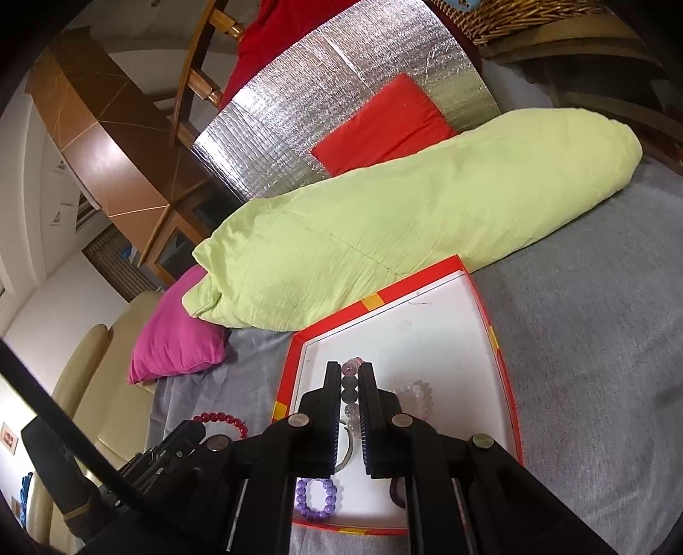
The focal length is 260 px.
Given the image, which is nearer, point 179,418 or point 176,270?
point 179,418

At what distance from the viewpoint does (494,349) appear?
194 mm

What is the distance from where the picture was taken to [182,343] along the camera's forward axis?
0.549 metres

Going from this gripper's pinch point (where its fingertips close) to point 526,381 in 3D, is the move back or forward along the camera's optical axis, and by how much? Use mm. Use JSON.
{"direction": "forward", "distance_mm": 40}

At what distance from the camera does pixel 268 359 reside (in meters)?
0.478

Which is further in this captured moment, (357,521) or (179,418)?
(179,418)

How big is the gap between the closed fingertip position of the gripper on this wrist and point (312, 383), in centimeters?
22.9

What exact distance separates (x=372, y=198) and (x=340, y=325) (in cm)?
18.1

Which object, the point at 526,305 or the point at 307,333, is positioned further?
the point at 307,333

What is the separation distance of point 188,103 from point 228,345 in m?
1.040

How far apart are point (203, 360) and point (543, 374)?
24.64 inches

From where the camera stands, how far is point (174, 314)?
1.925 feet

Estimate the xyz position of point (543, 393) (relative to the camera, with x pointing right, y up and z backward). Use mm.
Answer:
(153, -72, -152)

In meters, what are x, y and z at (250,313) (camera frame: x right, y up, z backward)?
(-0.160, -0.021, -0.421)

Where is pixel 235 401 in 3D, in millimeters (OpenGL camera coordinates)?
(-214, -195, -449)

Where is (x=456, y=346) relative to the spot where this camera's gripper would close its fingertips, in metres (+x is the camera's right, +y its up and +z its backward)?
(0.105, -0.007, -0.107)

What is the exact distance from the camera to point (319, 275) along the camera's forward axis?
0.369m

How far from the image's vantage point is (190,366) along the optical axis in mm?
552

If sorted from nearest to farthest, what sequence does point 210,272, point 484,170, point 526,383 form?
point 526,383 < point 484,170 < point 210,272

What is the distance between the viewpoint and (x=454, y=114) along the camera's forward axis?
585mm

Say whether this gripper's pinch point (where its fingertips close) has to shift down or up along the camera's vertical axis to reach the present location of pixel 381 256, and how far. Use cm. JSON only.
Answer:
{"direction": "up", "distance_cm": 9.3}

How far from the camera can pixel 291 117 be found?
706mm

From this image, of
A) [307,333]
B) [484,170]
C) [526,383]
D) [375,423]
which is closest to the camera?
[375,423]

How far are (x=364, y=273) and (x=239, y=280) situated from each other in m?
0.220

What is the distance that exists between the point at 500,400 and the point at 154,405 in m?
0.843

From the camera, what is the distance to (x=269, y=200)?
0.549 m

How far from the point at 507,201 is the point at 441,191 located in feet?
0.262
